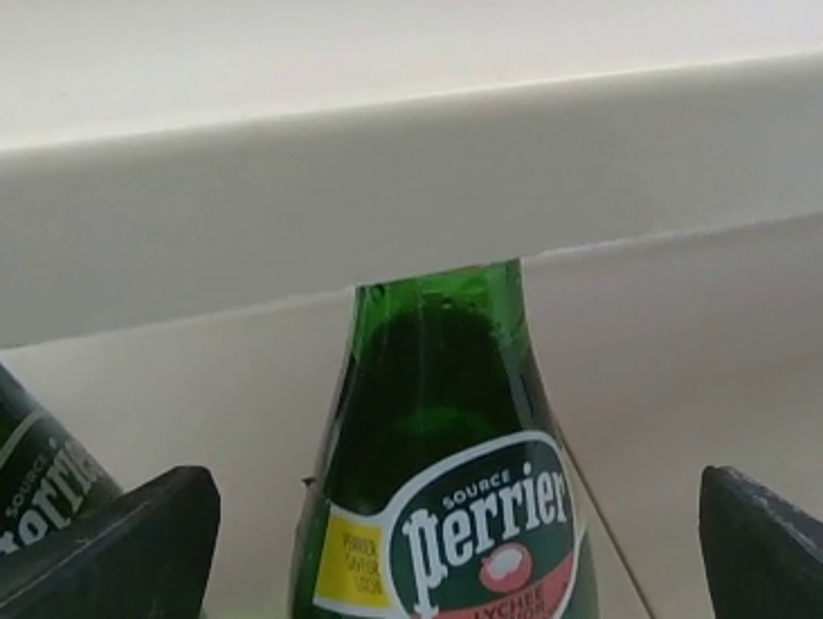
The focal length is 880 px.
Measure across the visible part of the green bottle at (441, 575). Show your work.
Physical size: about 5.7 cm
Edges: (294, 592), (589, 559)
Size in the image = sqrt((589 - 294)^2 + (592 - 559)^2) = 297 px
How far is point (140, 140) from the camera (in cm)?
8.0
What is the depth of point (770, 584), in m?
0.113
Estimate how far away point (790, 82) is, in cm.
9.7
